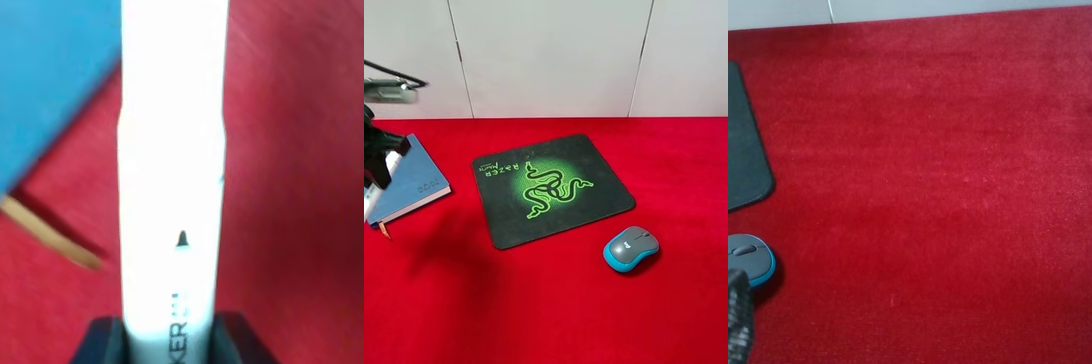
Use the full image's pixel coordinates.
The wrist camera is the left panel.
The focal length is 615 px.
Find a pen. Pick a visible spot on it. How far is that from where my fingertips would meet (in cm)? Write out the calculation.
Where the fingertips would meet: at (158, 360), depth ≈ 12.4 cm
Pen: at (172, 165), depth ≈ 9.0 cm
Ahead = object depth - fingertip depth = 9.0 - 12.4 = -3.4 cm
Right of the fingertips ≈ 0.1 cm
Down from the fingertips ≈ -3.7 cm
Total distance = √(ahead² + right² + down²) = √((-3.4)² + 0.1² + (-3.7)²) = 5.0 cm
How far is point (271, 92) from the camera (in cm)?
21.9
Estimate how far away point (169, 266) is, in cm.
9.7
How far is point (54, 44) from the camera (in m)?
0.20
